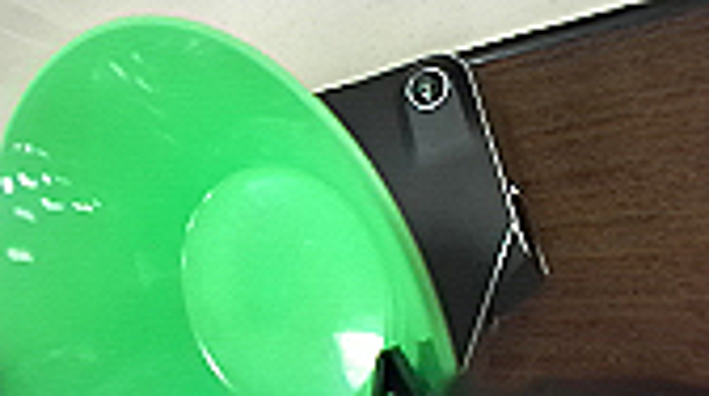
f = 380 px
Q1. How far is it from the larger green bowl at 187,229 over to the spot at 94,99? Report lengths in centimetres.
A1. approx. 6.9 cm

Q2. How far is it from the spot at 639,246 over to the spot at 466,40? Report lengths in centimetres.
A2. approx. 47.5 cm

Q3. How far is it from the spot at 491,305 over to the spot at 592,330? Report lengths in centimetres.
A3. approx. 34.7 cm

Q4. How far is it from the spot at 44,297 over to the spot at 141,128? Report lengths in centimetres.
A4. approx. 8.6 cm

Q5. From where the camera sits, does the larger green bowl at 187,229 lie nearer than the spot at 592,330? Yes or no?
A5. yes

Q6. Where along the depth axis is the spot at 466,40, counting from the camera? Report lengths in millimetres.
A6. approx. 743 mm

